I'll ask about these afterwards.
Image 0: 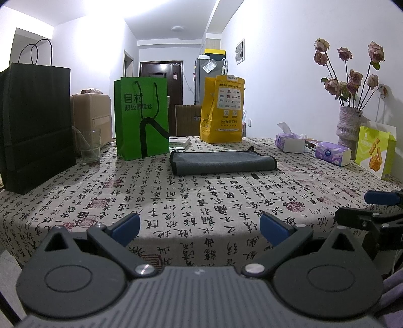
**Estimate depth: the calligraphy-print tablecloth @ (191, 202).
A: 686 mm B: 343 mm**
B

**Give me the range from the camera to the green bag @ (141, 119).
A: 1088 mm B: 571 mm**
B

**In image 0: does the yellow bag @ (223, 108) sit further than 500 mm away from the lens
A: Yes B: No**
A

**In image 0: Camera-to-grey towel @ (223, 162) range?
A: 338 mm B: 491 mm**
B

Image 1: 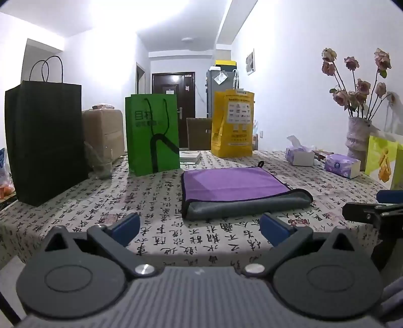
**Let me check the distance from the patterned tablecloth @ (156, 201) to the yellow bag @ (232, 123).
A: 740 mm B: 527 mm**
B

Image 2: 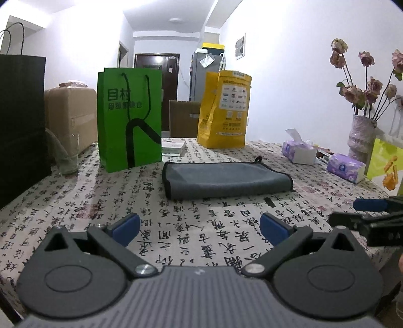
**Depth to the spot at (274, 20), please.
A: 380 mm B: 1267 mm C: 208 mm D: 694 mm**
B

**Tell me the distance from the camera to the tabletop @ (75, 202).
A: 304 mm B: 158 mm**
A

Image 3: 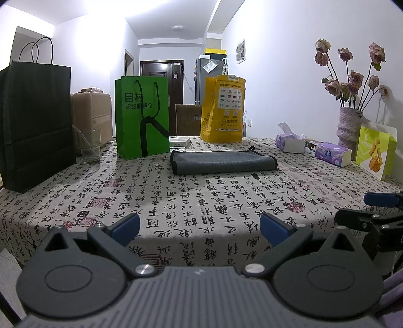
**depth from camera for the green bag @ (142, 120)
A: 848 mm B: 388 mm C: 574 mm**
C

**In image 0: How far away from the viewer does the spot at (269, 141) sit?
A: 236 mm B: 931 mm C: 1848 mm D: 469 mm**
B

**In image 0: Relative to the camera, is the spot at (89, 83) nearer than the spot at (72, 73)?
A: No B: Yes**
A

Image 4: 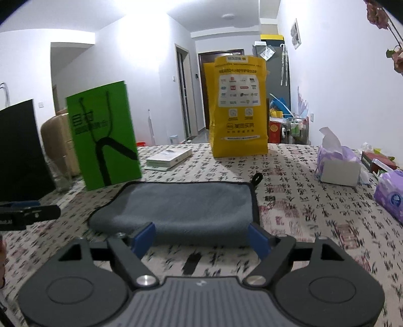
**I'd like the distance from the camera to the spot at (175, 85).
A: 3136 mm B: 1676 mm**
A

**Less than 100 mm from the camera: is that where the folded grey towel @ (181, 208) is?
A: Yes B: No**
B

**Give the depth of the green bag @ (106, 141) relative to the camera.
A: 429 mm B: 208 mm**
A

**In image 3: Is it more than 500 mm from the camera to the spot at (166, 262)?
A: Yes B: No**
B

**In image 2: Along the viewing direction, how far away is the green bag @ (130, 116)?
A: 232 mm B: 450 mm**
B

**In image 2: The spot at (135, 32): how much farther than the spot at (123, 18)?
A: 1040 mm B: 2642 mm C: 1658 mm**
A

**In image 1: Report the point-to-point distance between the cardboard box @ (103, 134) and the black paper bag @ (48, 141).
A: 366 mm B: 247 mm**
B

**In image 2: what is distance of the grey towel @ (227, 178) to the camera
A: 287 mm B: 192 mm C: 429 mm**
C

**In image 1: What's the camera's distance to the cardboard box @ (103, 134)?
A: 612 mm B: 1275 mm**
A

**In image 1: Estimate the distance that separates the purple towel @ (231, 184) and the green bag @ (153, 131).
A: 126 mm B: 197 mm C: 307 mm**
C

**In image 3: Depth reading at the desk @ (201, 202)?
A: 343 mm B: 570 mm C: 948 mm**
A

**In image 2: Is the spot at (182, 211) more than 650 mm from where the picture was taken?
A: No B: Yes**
A

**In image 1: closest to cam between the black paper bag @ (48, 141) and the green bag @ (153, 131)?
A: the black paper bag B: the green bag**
A

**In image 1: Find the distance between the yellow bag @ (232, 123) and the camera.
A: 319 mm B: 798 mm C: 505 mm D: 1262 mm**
B

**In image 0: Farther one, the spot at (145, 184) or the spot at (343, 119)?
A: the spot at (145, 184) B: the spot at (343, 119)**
B

